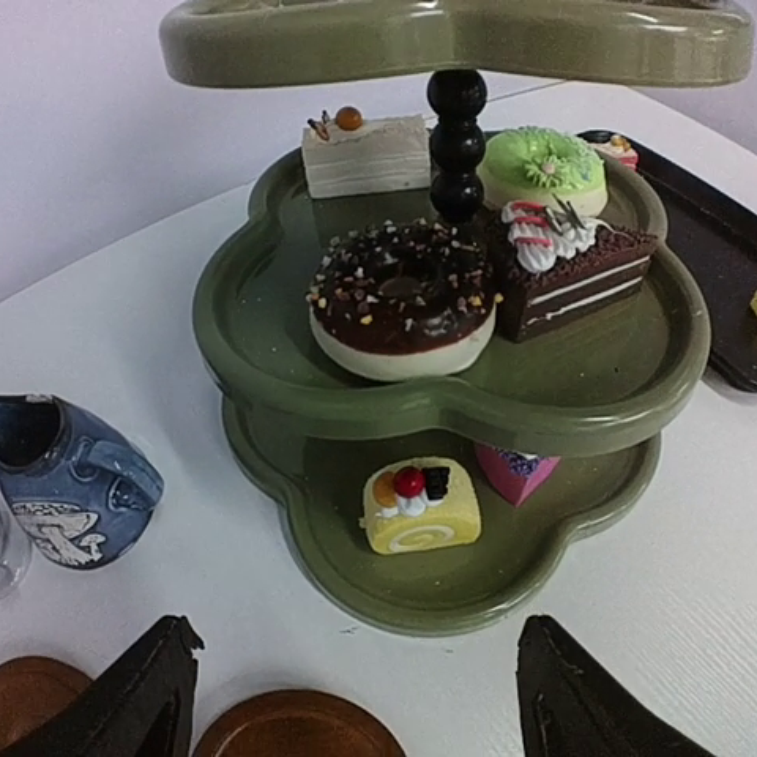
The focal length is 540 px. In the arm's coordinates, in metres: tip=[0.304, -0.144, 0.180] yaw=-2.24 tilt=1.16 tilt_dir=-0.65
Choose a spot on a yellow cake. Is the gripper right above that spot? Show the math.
Yellow cake: pixel (423, 508)
Going straight down, the gripper lands at: (375, 715)
Error right in the picture ≈ 0.025 m
Error up in the picture ≈ 0.092 m
Picture right, in the arm's axes = (cos(yaw), sin(yaw)) = (cos(-2.24), sin(-2.24)) = (-0.620, -0.784)
Picture up, in the arm's axes = (-sin(yaw), cos(yaw)) = (0.784, -0.620)
Move = error right · picture right + error up · picture up = 0.025 · (-0.620, -0.784) + 0.092 · (0.784, -0.620) = (0.057, -0.077) m
New position = tip + move = (0.304, -0.144) + (0.057, -0.077) = (0.361, -0.221) m
Distance to move = √(0.057² + (-0.077)²) = 0.096 m
Lined up (within 0.02 m)? 0.096 ≥ 0.02, so no
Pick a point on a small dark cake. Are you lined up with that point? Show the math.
Small dark cake: pixel (401, 295)
Going straight down, the gripper lands at: (375, 715)
Error right in the picture ≈ 0.014 m
Error up in the picture ≈ 0.117 m
Picture right, in the arm's axes = (cos(yaw), sin(yaw)) = (cos(-2.24), sin(-2.24)) = (-0.620, -0.784)
Picture up, in the arm's axes = (-sin(yaw), cos(yaw)) = (0.784, -0.620)
Move = error right · picture right + error up · picture up = 0.014 · (-0.620, -0.784) + 0.117 · (0.784, -0.620) = (0.083, -0.084) m
New position = tip + move = (0.304, -0.144) + (0.083, -0.084) = (0.387, -0.228) m
Distance to move = √(0.083² + (-0.084)²) = 0.118 m
Lined up (within 0.02 m)? 0.118 ≥ 0.02, so no
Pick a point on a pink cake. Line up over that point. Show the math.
Pink cake: pixel (513, 473)
Going straight down, the gripper lands at: (375, 715)
Error right in the picture ≈ 0.078 m
Error up in the picture ≈ 0.122 m
Picture right, in the arm's axes = (cos(yaw), sin(yaw)) = (cos(-2.24), sin(-2.24)) = (-0.620, -0.784)
Picture up, in the arm's axes = (-sin(yaw), cos(yaw)) = (0.784, -0.620)
Move = error right · picture right + error up · picture up = 0.078 · (-0.620, -0.784) + 0.122 · (0.784, -0.620) = (0.047, -0.137) m
New position = tip + move = (0.304, -0.144) + (0.047, -0.137) = (0.351, -0.281) m
Distance to move = √(0.047² + (-0.137)²) = 0.145 m
Already lined up (within 0.02 m)? 0.145 ≥ 0.02, so no
